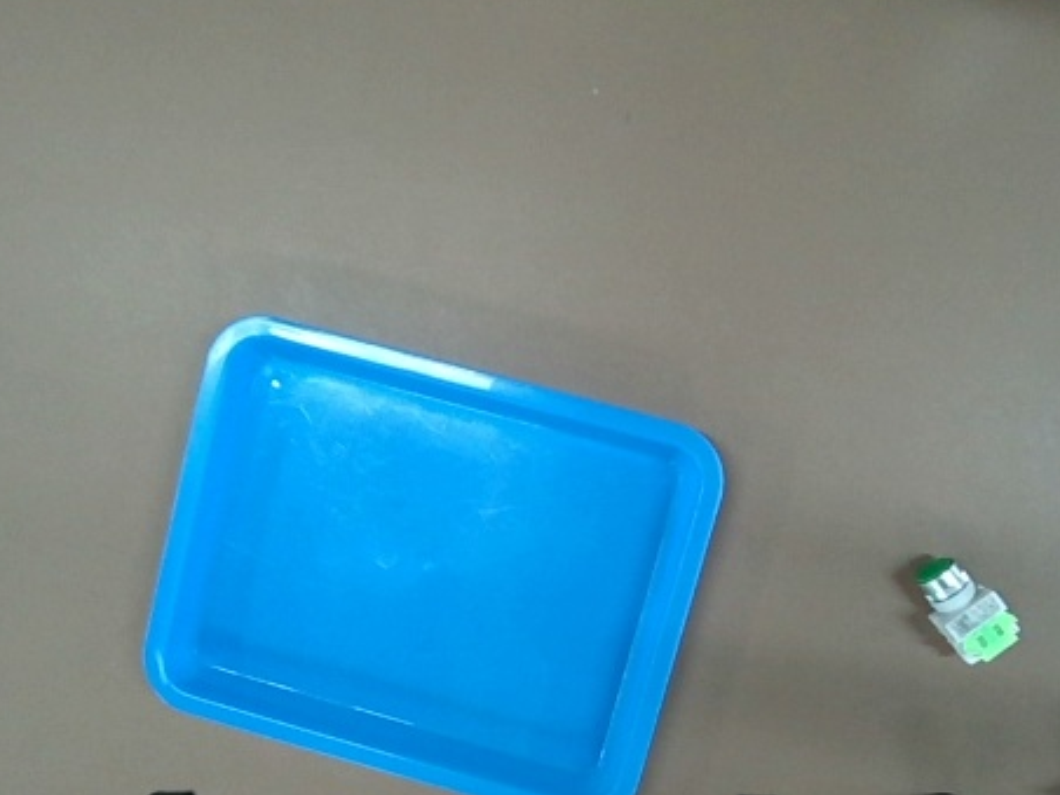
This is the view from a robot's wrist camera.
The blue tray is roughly 33cm across.
